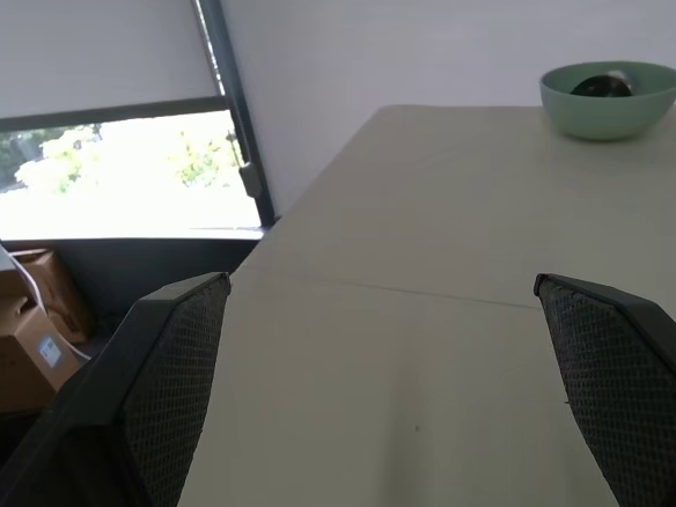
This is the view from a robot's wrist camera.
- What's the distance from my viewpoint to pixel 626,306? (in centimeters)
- 7.5 centimeters
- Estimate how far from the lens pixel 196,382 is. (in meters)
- 0.078 meters
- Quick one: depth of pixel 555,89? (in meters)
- 0.529 meters
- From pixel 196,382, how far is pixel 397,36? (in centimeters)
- 84.6 centimeters
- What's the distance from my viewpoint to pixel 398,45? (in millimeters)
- 815 millimeters
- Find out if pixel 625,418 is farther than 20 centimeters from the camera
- No
